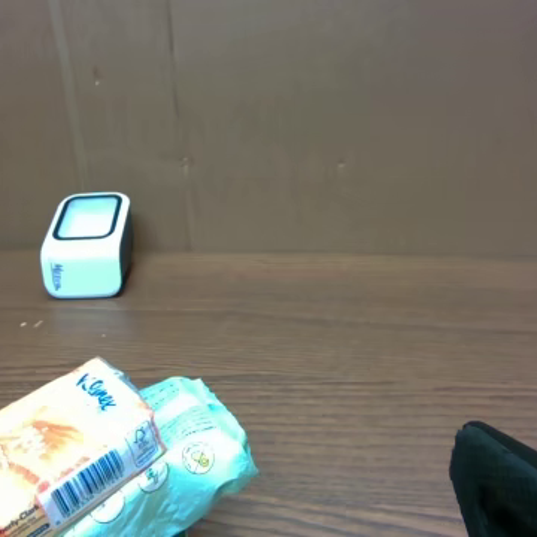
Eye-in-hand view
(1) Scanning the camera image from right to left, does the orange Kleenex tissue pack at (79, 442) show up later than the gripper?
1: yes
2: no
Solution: 1
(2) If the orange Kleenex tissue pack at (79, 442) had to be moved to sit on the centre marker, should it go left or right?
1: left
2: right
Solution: 2
